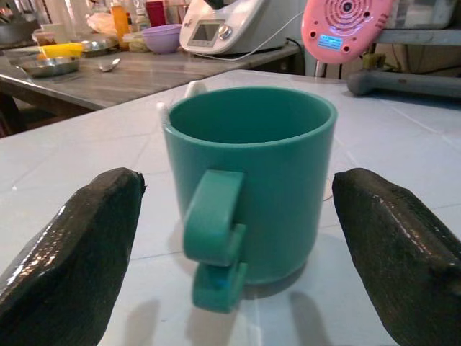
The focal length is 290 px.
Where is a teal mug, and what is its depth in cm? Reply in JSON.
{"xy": [248, 148], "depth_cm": 10.4}
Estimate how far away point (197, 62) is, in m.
0.81
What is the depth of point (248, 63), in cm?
74.0
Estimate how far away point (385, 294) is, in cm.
7.0
